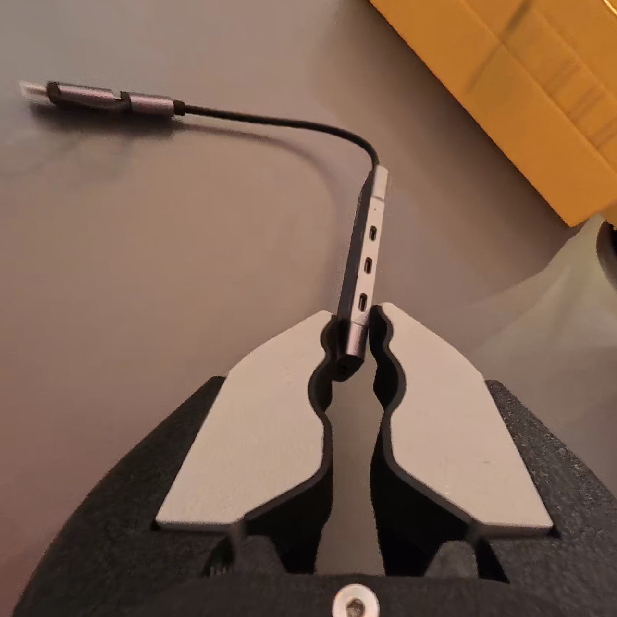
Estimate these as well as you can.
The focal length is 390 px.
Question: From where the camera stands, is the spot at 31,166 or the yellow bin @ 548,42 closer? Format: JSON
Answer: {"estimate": "spot at 31,166"}

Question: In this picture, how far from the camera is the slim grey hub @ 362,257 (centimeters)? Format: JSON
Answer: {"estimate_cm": 14.4}

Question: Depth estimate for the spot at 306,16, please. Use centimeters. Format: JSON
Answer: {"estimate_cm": 29.2}

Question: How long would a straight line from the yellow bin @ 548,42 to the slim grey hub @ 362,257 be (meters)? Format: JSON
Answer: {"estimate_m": 0.219}

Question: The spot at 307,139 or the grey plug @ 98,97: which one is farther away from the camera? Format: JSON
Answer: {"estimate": "spot at 307,139"}

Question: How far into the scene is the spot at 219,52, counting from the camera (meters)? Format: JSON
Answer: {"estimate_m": 0.251}

